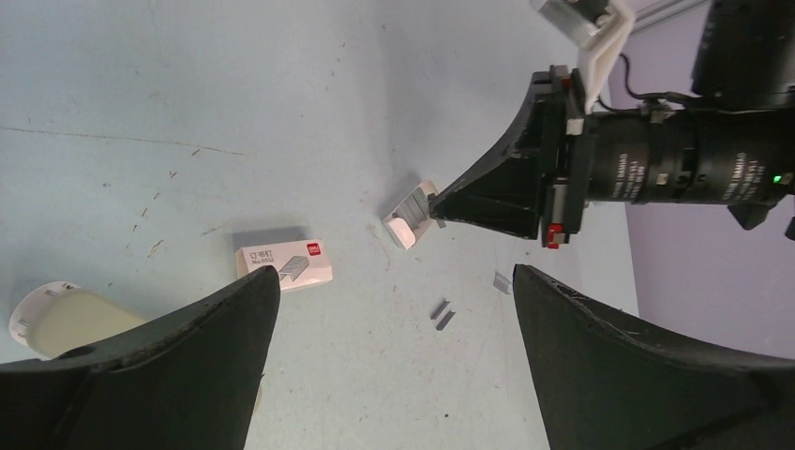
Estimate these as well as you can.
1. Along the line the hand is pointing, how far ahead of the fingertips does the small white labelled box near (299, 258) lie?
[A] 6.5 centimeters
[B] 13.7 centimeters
[A] 6.5 centimeters
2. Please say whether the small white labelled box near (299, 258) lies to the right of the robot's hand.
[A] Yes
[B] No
[B] No
